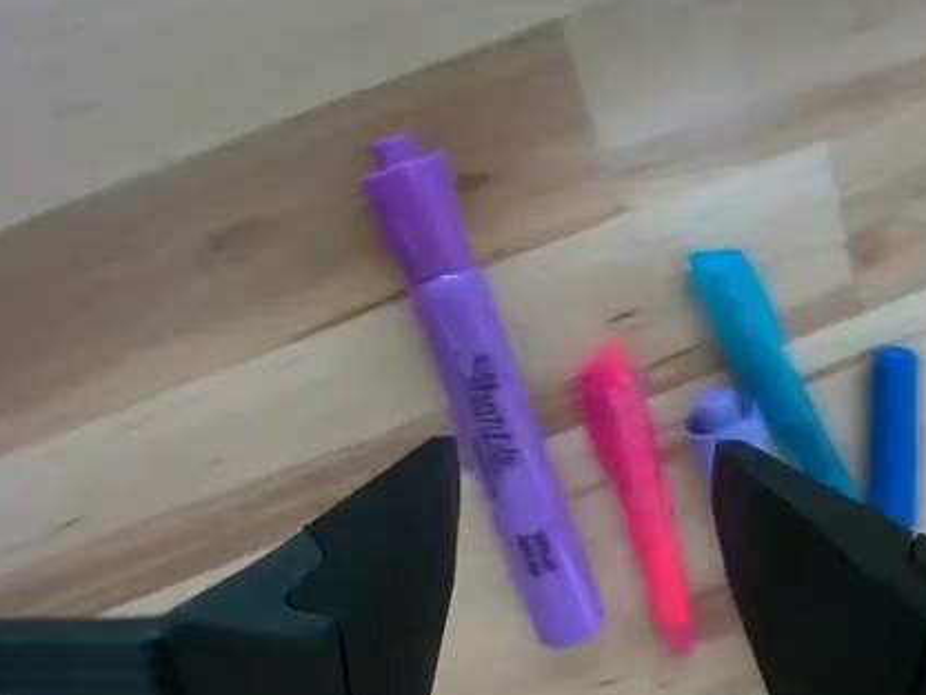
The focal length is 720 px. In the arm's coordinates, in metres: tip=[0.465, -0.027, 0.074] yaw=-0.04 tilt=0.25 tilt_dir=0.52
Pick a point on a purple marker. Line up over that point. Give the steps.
Purple marker: at (482, 398)
Where the gripper would land: (532, 390)
Offset right in the picture: about -0.011 m
Offset up in the picture: about 0.000 m
Picture right, in the arm's axes = (cos(yaw), sin(yaw)) = (cos(-0.04), sin(-0.04)) = (0.999, -0.040)
Picture up, in the arm's axes = (-sin(yaw), cos(yaw)) = (0.040, 0.999)
Move = offset right * picture right + offset up * picture up = -0.011 * (0.999, -0.040) + 0.000 * (0.040, 0.999) = (-0.011, 0.000) m
Target = tip + move = (0.465, -0.027) + (-0.011, 0.000) = (0.454, -0.027) m
Distance to move = sqrt((-0.011)^2 + 0.000^2) = 0.011 m
Lined up already (within 0.02 m)? 0.011 < 0.02, so yes
